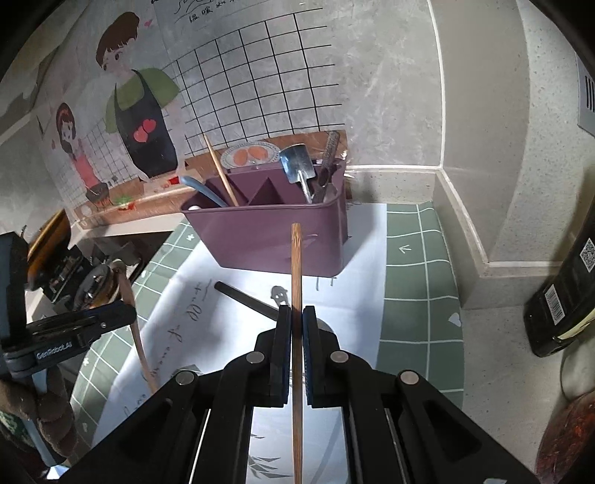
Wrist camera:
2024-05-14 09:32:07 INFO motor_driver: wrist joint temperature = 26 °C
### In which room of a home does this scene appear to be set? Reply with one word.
Kitchen

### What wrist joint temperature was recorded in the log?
26 °C

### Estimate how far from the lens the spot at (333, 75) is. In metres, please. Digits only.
0.236

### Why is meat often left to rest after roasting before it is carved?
Resting helps the meat keep more of its juices when it is cut.

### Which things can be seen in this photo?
There are two black grippers, wooden sticks, a purple bin with utensils, a patterned mat, a stove, a dark bottle and cartoon wall decorations.

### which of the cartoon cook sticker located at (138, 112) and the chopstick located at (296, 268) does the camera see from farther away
cartoon cook sticker

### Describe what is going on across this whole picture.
A black gripper holds a thin wooden stick upright in front of a purple divided bin with utensils in it. The bin sits on a green and white mat on a counter, with a stove and a second gripper at the left. Cartoon figures decorate the wall behind, and a dark bottle stands at the right.

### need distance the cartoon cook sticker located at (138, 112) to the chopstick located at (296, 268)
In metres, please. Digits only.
0.476

